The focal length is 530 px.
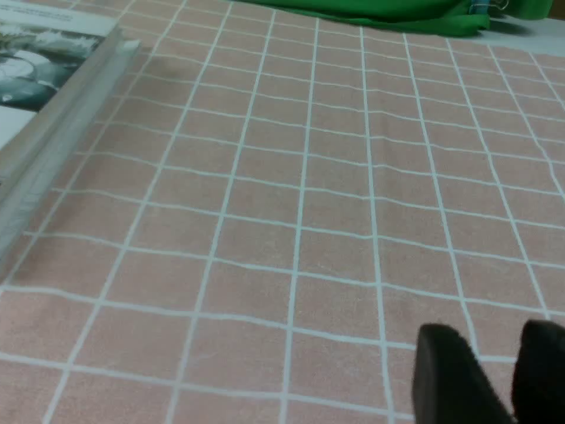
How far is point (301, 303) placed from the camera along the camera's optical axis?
316 mm

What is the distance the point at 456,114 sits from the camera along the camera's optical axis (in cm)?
53.4

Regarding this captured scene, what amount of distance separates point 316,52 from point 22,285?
41.9 centimetres

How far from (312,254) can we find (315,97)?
8.76 inches

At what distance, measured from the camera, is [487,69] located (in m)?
0.634

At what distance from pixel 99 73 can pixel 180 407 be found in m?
0.338

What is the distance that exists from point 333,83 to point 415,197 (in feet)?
0.617

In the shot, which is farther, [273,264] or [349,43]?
[349,43]

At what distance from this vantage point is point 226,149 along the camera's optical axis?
435mm

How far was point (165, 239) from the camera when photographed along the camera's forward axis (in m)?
0.345

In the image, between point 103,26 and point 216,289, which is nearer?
point 216,289

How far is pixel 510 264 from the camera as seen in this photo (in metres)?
0.367

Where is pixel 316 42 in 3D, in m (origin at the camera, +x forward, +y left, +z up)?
(0.629, -0.040, 0.198)

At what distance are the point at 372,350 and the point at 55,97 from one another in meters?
0.291

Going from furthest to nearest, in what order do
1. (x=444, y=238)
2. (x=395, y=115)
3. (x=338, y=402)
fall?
(x=395, y=115), (x=444, y=238), (x=338, y=402)

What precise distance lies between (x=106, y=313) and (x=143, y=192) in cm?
11.2

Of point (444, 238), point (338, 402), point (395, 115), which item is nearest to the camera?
point (338, 402)

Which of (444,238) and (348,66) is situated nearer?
(444,238)

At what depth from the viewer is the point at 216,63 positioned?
0.555 metres

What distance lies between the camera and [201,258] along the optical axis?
0.337 meters

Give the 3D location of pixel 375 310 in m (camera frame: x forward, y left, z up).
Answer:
(0.319, -0.056, -0.059)

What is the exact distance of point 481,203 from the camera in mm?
420

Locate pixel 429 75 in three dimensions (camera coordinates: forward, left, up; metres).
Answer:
(0.599, -0.165, 0.153)
